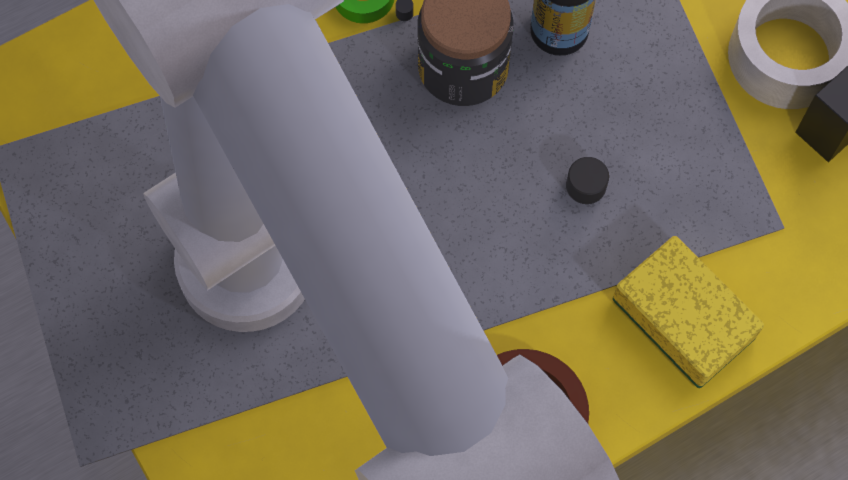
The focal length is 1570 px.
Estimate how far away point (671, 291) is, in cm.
129.5
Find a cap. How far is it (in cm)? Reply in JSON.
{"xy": [404, 9], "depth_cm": 141.0}
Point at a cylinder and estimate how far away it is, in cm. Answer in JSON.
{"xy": [587, 180], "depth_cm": 134.4}
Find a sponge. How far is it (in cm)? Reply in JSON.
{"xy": [687, 311], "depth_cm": 128.9}
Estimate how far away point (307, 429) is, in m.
1.296
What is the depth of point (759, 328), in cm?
128.4
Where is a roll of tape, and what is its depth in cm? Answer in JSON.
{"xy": [778, 77], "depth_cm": 135.4}
